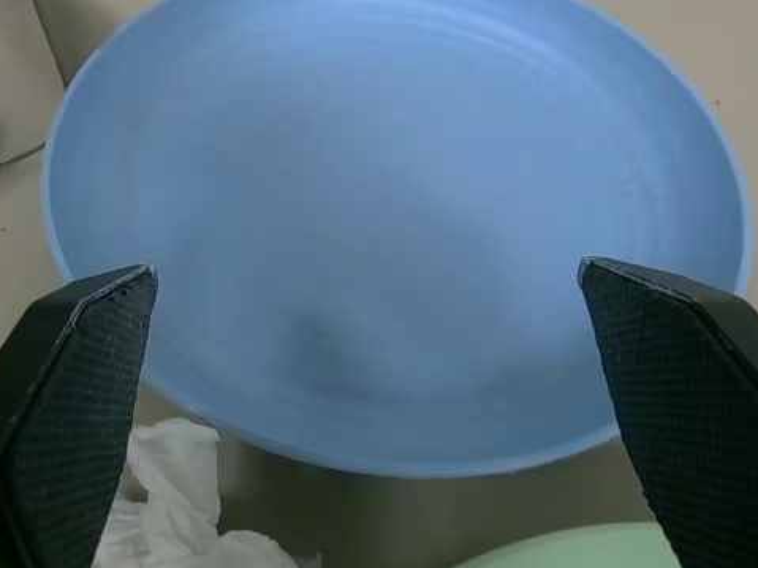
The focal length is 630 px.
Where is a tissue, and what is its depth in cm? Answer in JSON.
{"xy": [200, 554], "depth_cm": 11.4}
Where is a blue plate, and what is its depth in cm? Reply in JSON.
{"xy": [396, 204], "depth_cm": 19.5}
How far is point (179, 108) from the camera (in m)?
0.210
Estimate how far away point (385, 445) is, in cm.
13.4
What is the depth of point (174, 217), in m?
0.185
